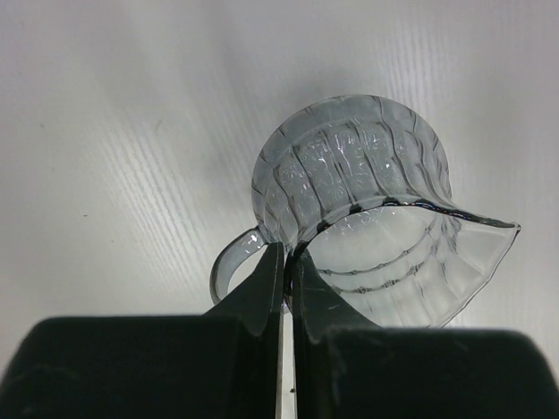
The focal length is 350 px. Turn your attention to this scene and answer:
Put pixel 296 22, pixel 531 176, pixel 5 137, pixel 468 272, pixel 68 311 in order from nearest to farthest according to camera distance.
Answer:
pixel 468 272 → pixel 296 22 → pixel 5 137 → pixel 531 176 → pixel 68 311

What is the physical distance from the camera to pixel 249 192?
231 mm

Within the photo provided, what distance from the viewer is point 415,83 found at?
20.5 centimetres

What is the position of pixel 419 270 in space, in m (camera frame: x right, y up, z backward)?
(0.069, -0.030, -0.172)

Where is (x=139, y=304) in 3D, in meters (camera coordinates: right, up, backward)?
(-0.106, -0.072, -0.265)

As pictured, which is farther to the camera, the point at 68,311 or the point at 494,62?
the point at 68,311

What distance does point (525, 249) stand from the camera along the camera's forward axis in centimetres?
25.6

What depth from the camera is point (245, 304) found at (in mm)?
85

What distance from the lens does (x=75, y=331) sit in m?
0.034

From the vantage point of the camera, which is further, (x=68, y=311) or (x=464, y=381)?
(x=68, y=311)

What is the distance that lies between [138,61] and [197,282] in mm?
152

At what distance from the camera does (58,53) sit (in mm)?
193

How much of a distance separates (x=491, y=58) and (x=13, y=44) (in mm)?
269

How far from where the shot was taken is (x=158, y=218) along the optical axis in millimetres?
237

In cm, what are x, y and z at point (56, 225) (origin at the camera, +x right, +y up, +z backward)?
(-15.1, -1.1, -23.6)

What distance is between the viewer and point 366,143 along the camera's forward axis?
0.502 ft

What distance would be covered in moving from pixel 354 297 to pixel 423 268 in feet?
0.122

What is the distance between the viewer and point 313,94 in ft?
0.677

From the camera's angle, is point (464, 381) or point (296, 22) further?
point (296, 22)

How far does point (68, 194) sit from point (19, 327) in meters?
0.128

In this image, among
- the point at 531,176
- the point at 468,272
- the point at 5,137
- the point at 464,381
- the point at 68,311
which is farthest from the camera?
the point at 68,311

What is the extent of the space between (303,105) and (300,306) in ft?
0.499

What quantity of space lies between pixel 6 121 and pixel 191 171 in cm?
11.1
